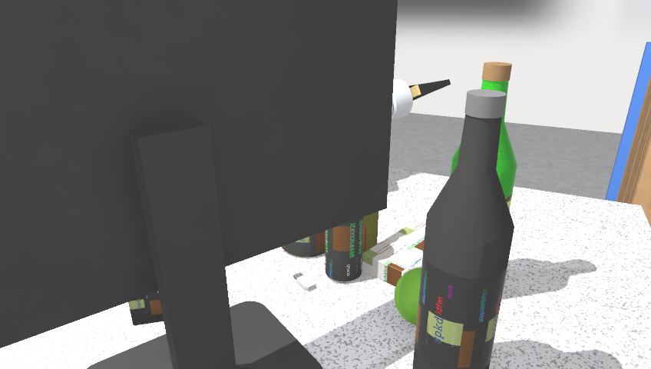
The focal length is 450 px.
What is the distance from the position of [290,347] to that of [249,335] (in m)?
0.05

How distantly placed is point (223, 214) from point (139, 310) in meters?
0.22

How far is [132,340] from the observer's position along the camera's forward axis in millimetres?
530

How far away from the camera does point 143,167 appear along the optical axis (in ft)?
1.10

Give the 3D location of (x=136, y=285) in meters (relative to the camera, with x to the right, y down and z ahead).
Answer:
(-0.164, 0.088, 0.390)

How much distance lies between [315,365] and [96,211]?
27.3 cm

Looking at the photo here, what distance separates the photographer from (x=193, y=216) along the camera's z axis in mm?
372

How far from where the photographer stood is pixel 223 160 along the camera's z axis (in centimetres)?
40.2

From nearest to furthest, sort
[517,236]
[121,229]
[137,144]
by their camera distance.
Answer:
[137,144] → [121,229] → [517,236]

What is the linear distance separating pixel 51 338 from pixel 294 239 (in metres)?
0.32

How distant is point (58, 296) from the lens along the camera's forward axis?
1.160ft

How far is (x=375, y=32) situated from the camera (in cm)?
45.9

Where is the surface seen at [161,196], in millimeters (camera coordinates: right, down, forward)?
(-128, 9, 350)

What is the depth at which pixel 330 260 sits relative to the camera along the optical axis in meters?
0.62

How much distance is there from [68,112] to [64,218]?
8.1cm

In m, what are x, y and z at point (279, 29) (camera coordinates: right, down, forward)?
(-0.040, -0.136, 0.394)

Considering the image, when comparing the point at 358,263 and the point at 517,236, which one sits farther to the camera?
the point at 517,236

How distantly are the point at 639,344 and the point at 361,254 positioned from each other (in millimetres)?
343

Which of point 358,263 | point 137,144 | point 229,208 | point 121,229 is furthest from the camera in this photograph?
point 358,263

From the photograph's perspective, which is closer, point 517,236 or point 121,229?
point 121,229

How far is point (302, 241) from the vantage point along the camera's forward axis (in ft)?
2.22

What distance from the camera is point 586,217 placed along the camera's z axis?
0.81 metres
